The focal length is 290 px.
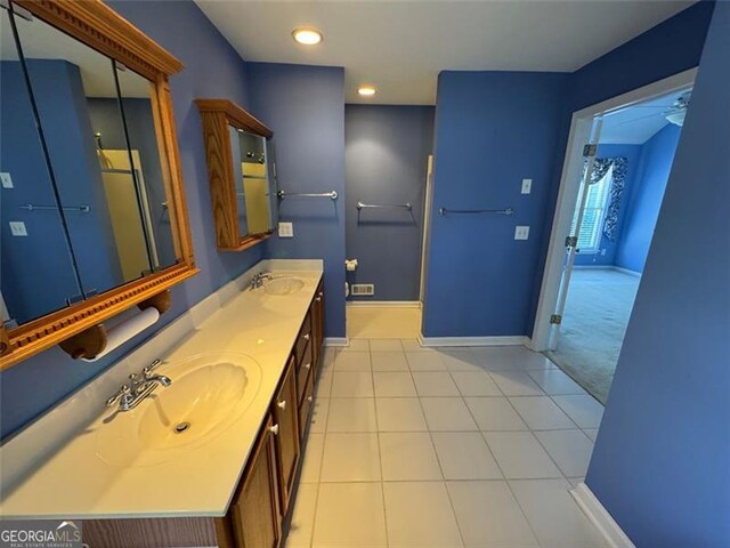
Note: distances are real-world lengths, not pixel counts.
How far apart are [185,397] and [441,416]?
1614mm

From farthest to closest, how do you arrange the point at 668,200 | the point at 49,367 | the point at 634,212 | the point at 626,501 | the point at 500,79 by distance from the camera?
the point at 634,212
the point at 500,79
the point at 626,501
the point at 668,200
the point at 49,367

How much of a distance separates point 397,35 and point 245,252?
1.75 meters

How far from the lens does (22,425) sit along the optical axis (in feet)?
2.38

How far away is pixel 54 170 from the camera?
2.46 ft

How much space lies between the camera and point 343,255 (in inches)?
103

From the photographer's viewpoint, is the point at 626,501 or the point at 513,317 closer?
the point at 626,501

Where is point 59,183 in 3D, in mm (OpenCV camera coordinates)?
(-808, -240, 766)

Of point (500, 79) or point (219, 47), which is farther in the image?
point (500, 79)

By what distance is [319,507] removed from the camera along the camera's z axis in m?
1.41

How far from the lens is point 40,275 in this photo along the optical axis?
2.39ft

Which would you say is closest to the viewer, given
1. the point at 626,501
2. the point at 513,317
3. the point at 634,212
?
the point at 626,501

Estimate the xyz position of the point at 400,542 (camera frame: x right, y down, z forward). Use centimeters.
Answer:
(16, 118, 127)

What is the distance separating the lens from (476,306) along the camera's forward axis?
285 centimetres

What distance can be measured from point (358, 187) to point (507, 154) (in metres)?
1.65

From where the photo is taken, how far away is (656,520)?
44.0 inches

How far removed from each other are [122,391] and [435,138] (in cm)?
260

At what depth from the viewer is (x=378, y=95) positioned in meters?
2.94

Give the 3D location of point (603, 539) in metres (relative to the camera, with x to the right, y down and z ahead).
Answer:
(1.07, 1.19, 1.29)

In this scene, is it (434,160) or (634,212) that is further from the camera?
(634,212)

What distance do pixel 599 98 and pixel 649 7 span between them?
633 millimetres

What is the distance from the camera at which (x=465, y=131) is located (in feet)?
8.00

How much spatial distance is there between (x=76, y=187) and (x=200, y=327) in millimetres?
840
